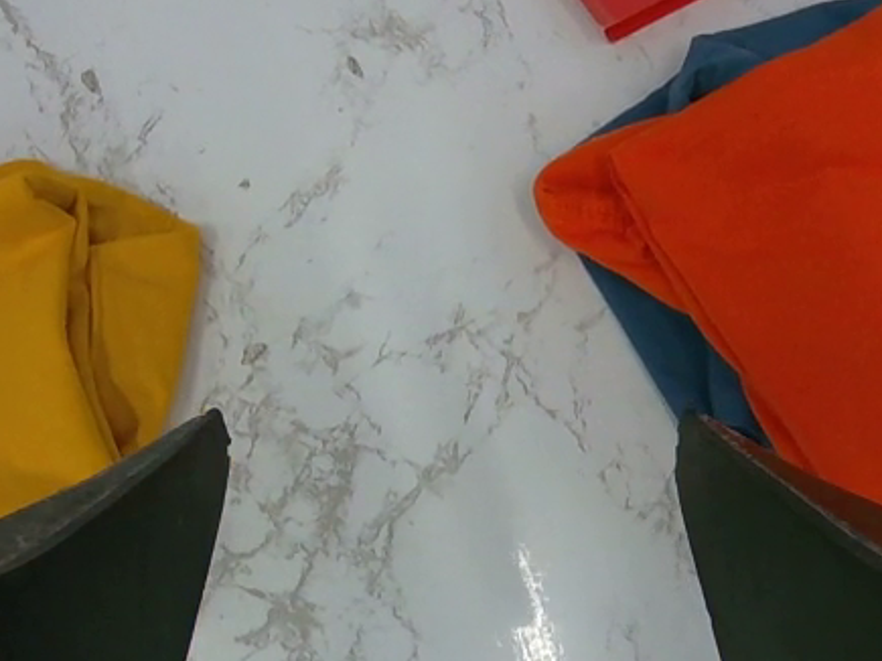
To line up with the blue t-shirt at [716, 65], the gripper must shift right.
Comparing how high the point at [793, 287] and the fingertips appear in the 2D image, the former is higher.
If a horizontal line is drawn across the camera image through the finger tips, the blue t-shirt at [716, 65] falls above it.
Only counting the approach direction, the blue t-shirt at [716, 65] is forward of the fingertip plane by 21.9 cm.
